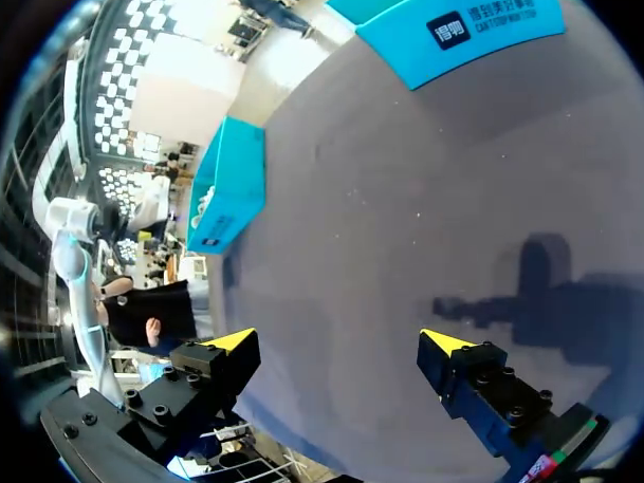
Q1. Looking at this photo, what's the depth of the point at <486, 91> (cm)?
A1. 18.3 cm

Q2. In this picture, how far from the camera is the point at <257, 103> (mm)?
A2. 3219 mm

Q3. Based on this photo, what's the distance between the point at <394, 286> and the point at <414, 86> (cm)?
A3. 30.4 cm

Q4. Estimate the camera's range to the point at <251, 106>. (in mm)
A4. 3416 mm

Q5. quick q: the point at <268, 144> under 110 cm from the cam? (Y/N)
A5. Y

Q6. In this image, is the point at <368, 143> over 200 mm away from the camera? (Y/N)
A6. Y

